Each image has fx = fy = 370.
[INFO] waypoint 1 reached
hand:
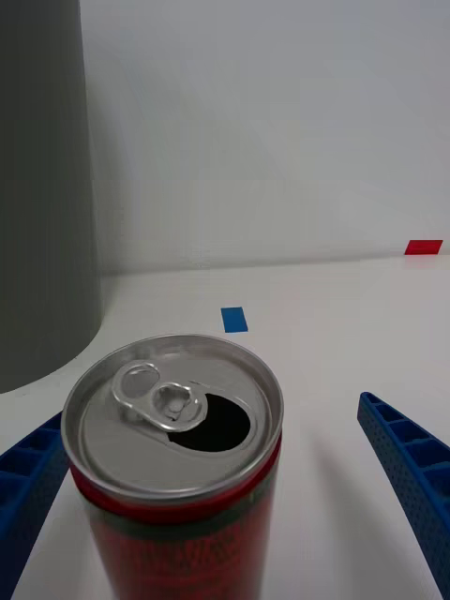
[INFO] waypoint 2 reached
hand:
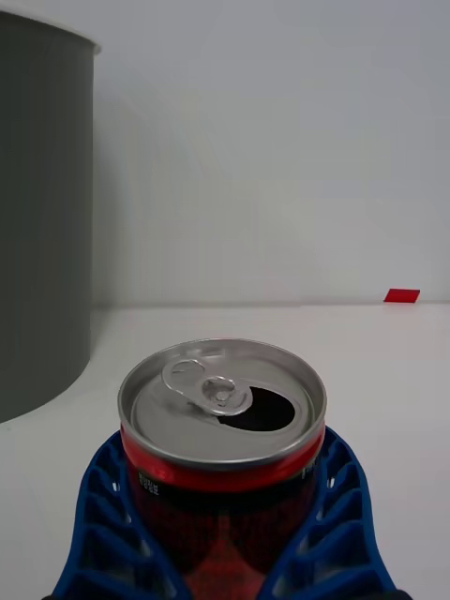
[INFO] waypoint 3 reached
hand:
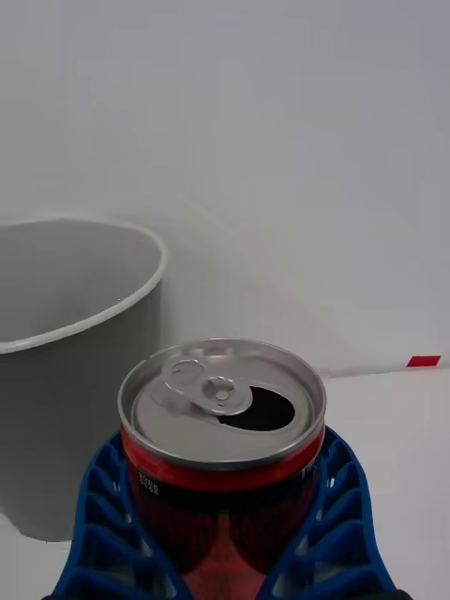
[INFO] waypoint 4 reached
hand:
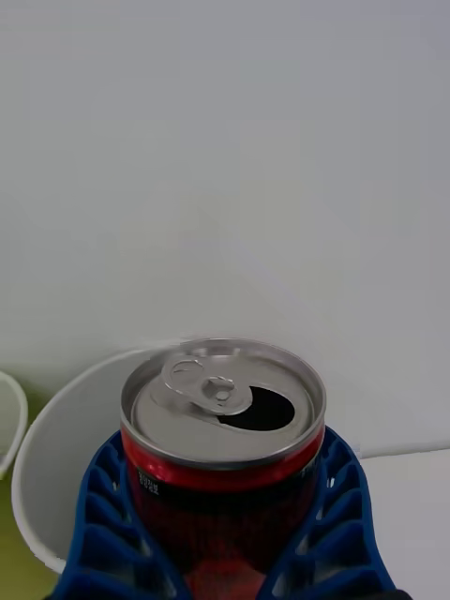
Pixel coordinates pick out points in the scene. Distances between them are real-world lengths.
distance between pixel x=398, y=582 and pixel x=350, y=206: 38.9 cm
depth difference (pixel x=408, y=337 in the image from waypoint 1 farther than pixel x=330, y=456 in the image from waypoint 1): 9.5 cm
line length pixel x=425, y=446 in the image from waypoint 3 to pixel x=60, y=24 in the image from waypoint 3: 51.7 cm
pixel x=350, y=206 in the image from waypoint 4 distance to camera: 30.4 cm
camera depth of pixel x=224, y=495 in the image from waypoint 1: 7.2 cm
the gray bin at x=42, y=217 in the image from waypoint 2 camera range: 20.9 cm
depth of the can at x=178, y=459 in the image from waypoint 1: 7.5 cm
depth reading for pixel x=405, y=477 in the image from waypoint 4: 47.2 cm
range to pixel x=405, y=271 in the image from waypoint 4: 34.2 cm
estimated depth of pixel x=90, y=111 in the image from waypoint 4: 26.1 cm
